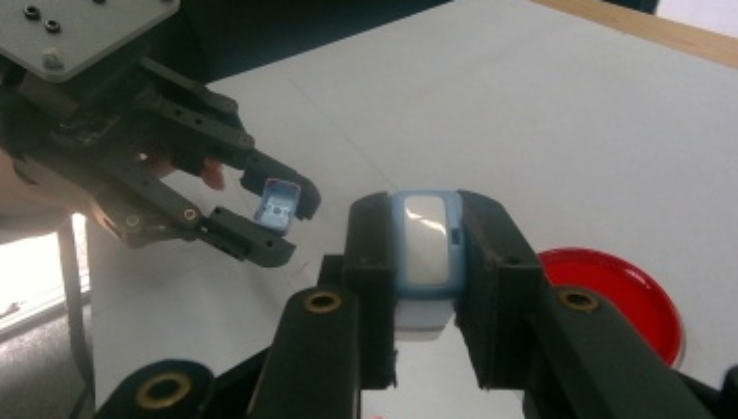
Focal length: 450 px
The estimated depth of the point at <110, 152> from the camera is 19.4 centimetres.
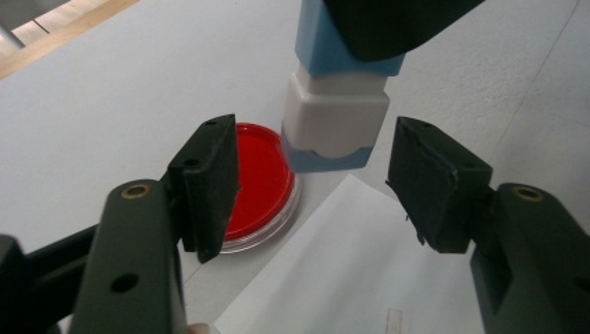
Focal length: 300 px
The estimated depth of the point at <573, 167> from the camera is 15.7 centimetres.
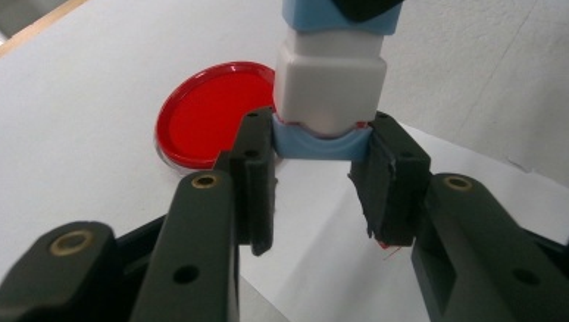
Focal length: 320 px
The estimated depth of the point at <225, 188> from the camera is 6.9 centimetres.
